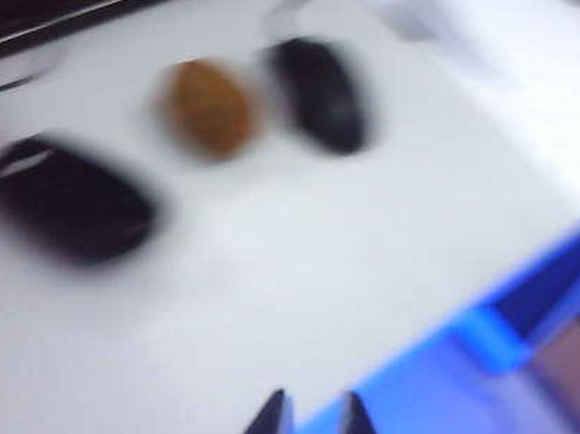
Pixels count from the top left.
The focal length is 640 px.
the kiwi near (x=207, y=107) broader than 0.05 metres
Yes.
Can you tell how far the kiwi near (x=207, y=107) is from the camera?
Approximately 0.408 metres.
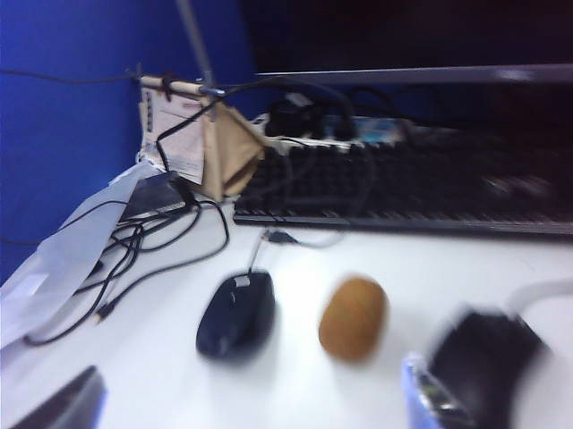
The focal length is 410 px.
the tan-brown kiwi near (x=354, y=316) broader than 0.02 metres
Yes.
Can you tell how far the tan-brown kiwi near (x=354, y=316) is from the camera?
Approximately 0.309 metres.
